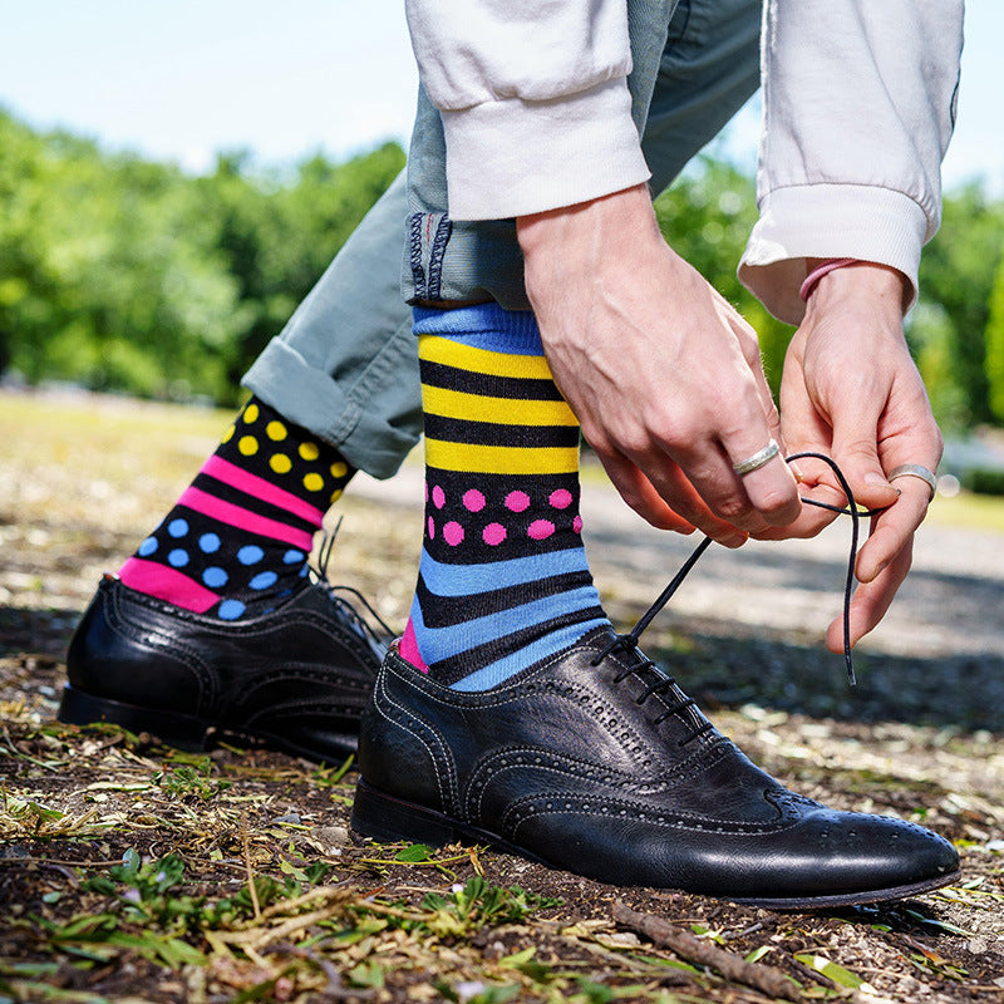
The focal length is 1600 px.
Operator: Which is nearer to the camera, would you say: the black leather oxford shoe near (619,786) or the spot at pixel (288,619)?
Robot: The black leather oxford shoe near (619,786) is nearer the lens.
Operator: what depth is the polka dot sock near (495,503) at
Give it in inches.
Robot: About 29.8 inches from the camera.
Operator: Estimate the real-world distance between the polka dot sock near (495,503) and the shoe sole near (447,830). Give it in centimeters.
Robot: The distance is about 15.6 centimeters.
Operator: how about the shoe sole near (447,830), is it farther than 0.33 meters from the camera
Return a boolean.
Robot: true
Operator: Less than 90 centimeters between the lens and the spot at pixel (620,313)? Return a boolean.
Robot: true
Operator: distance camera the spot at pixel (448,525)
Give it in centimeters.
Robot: It's 76.9 centimeters away.
